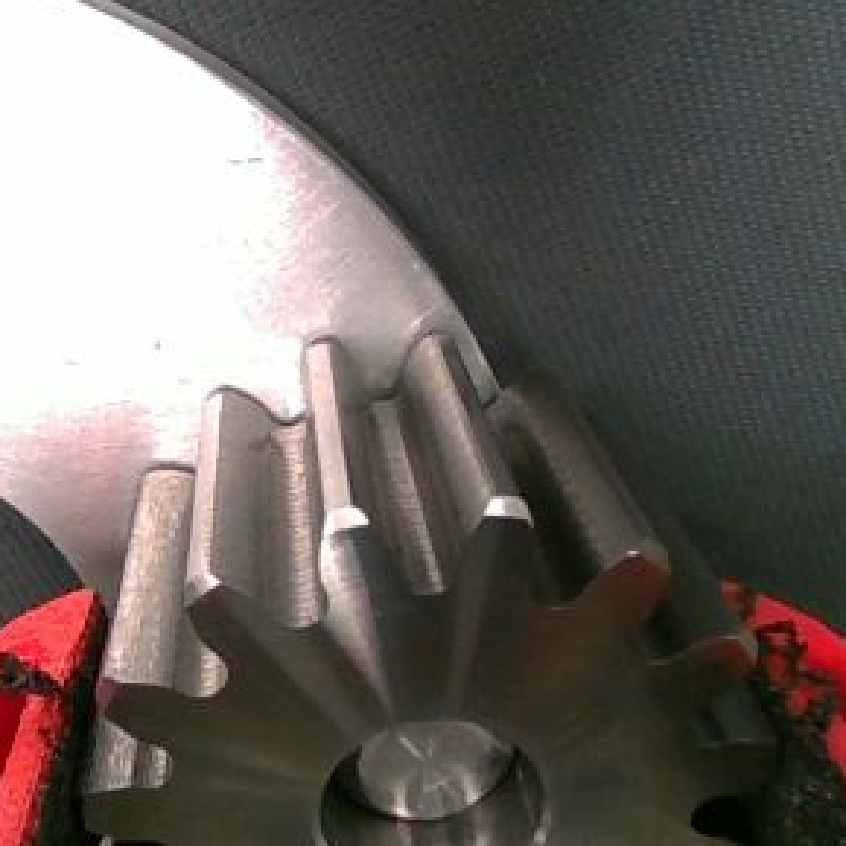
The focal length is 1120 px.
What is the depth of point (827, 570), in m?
0.123
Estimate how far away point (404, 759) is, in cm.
8.1
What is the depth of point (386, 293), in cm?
9.9
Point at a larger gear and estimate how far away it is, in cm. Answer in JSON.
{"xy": [421, 713], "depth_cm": 7.4}
